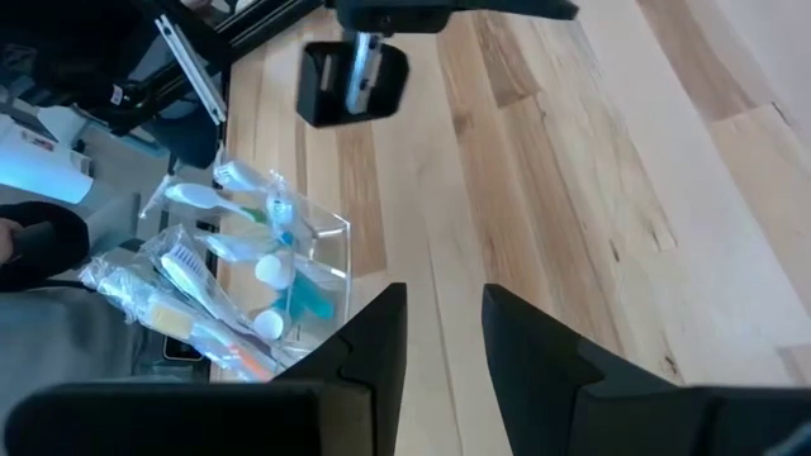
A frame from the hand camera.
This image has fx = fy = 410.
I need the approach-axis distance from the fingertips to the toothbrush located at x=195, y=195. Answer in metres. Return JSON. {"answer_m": 0.147}
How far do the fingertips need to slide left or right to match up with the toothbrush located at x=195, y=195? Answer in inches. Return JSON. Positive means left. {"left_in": 5.5}
